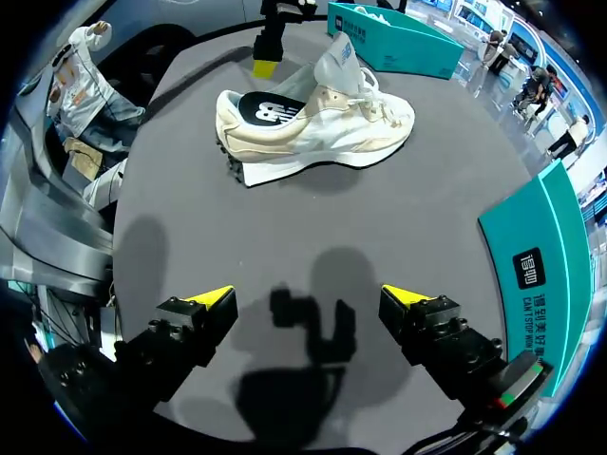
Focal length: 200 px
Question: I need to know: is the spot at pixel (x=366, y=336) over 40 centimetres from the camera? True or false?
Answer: false

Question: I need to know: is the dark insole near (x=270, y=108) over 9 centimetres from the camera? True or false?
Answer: true

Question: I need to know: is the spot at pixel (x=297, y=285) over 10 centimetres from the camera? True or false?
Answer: true

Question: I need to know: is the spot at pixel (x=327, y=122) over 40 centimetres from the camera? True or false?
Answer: false

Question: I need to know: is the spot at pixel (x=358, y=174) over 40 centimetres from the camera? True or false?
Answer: false

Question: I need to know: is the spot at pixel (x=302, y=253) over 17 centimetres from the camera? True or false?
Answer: true

